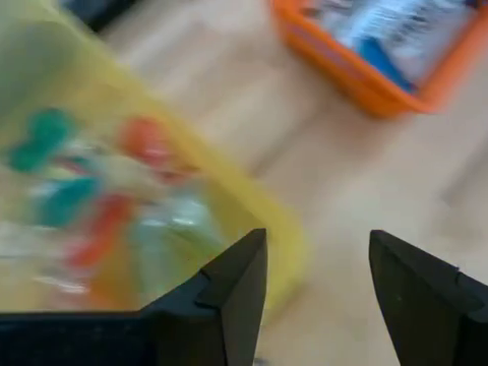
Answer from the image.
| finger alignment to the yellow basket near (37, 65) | left: 149 millimetres; up: 56 millimetres |
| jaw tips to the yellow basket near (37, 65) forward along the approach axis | 93 millimetres |
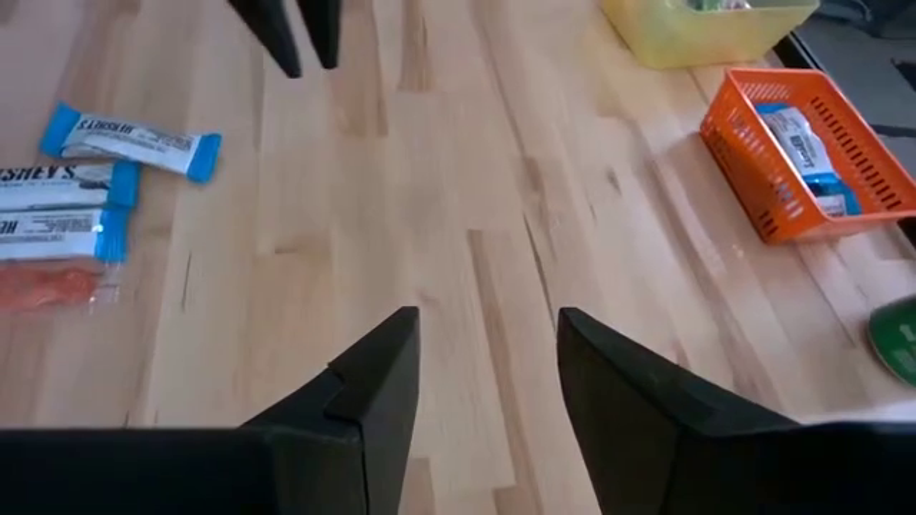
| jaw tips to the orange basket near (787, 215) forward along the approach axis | 232 millimetres |
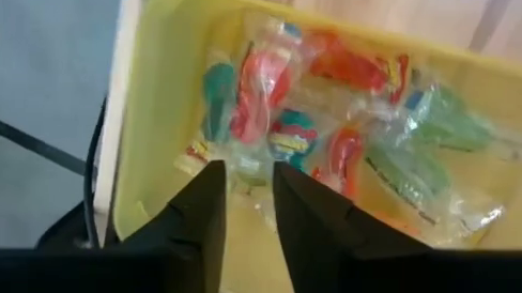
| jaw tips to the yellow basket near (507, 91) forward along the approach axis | 52 millimetres |
